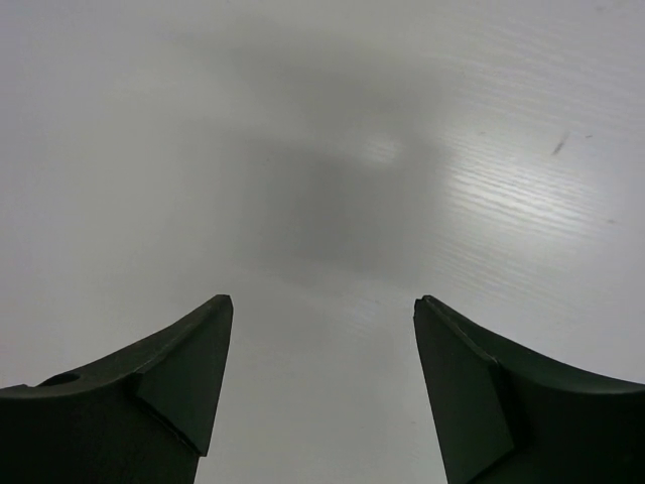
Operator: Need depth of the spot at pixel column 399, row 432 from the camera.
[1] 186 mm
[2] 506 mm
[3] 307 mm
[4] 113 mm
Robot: 3
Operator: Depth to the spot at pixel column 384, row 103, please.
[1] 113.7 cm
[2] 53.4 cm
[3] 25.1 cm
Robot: 3
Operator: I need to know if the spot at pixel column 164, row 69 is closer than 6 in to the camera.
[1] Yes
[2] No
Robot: 2
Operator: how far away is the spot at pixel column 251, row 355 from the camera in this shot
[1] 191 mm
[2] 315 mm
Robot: 2
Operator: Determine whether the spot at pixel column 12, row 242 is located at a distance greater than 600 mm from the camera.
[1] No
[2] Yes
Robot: 1
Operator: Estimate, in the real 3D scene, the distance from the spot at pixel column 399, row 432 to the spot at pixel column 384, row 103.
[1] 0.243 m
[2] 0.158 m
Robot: 1
